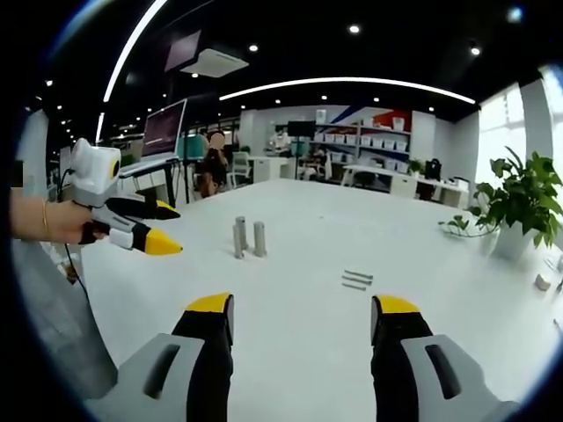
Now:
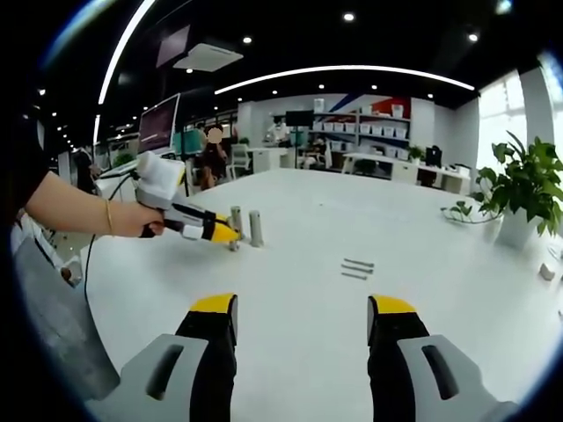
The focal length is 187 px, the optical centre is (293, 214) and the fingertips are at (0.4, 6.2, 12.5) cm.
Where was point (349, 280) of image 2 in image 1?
[349, 290]
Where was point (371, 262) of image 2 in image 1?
[370, 274]
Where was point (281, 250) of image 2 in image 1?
[283, 259]
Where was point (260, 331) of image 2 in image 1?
[260, 337]
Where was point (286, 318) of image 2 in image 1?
[287, 325]
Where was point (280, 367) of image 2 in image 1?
[279, 371]
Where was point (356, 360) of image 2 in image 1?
[355, 365]
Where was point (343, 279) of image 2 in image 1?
[343, 289]
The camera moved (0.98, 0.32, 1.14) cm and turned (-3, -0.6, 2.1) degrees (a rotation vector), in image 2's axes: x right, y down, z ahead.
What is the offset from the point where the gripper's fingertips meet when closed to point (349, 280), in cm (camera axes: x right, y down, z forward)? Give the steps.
Same point in image 1: (349, 290)
Lens distortion: small
Without the rotation = (349, 290) rotated by (3, 0.6, -2.1) degrees = (353, 277)
Disparity in x = 353 - 349 = 4 px, too small to triangulate
Depth by eye ≈ 25.5 cm
Right of the camera ≈ 8.3 cm
Down from the camera ≈ 9.7 cm
From the fingertips = (right, down, depth) - fingertips = (8.3, 9.7, 25.5) - (0.4, 6.2, 12.5) = (7.9, 3.5, 13.0) cm
Is that point where the fingertips would close? no
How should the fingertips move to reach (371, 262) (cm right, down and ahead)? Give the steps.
Same point in image 1: (370, 274)
Lens distortion: small
Without the rotation = (370, 274) rotated by (3, 0.6, -2.1) degrees = (373, 261)
Disparity in x = 373 - 371 = 2 px, too small to triangulate
Depth by eye ≈ 29.4 cm
Right of the camera ≈ 13.5 cm
Down from the camera ≈ 8.3 cm
From the fingertips = (right, down, depth) - fingertips = (13.5, 8.3, 29.4) - (0.4, 6.2, 12.5) = (13.1, 2.1, 16.9) cm
Is that point where the fingertips would close? no
